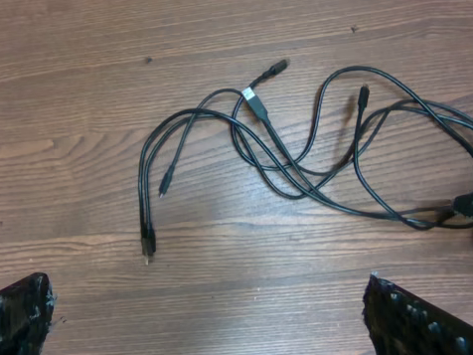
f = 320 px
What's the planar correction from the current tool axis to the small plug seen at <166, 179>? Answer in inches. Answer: 2.2 in to the left, 4.0 in down
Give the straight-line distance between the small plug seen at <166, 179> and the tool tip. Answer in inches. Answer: 12.0 in
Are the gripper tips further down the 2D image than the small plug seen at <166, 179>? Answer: yes
